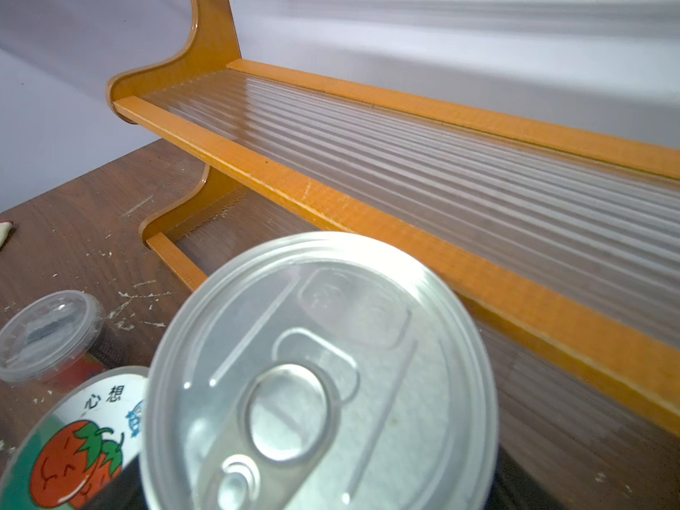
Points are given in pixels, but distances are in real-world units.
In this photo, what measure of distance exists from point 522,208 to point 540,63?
299 millimetres

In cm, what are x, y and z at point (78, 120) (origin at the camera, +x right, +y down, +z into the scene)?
(-47.7, -22.8, 47.9)

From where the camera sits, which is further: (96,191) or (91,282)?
(96,191)

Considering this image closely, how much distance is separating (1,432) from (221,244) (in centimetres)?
23.1

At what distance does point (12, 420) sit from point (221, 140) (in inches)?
10.98

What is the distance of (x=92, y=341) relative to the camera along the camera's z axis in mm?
206

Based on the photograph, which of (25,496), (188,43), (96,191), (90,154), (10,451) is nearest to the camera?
(25,496)

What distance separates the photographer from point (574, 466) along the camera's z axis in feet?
0.65

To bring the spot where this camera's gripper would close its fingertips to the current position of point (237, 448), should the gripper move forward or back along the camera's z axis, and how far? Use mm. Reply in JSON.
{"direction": "back", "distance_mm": 41}

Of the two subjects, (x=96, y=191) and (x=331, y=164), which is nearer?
(x=331, y=164)

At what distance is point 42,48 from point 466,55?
63.6cm

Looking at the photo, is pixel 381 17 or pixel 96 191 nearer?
pixel 381 17

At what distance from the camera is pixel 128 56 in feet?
1.65

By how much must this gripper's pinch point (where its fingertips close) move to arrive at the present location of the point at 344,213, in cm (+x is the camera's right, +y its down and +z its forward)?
(0.8, -6.6, 3.0)

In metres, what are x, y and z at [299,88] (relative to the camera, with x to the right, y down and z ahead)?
(-0.037, -0.140, 0.252)

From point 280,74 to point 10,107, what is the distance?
1.589 feet

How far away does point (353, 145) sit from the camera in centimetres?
18.4

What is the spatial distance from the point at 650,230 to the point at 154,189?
52.6 centimetres

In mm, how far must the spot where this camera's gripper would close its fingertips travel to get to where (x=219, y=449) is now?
46

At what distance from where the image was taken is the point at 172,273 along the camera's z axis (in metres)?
0.32

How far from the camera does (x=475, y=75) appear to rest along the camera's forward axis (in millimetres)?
373

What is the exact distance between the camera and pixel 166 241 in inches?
12.48

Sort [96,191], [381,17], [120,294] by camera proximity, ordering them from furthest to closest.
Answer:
[96,191] > [381,17] > [120,294]

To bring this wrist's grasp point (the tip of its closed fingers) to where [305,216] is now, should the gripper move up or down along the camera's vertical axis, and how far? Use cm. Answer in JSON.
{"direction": "up", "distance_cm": 6.6}

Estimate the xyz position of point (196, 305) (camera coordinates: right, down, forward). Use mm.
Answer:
(-36, 12, 70)

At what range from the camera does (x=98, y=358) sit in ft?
0.72

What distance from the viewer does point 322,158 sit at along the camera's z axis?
17.6 centimetres
